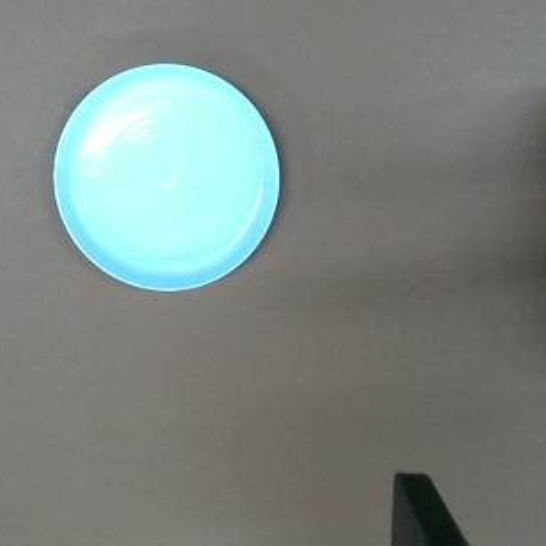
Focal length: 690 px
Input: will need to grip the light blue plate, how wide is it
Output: Just about 7.3 inches.
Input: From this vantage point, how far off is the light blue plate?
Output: Maybe 22.4 inches.
